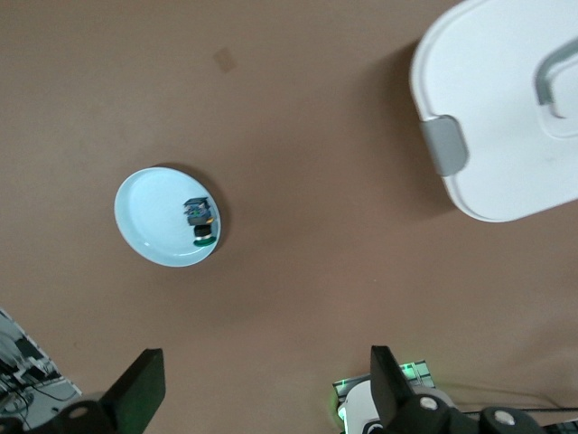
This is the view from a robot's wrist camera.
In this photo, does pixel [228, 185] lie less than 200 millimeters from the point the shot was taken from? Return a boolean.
False
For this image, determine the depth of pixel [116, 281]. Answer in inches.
27.1 inches
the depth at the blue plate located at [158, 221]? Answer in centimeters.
61.8 centimeters
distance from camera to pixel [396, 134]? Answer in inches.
20.5 inches
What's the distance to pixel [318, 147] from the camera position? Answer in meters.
0.540 meters
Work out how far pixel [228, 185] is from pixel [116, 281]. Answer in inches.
12.5 inches
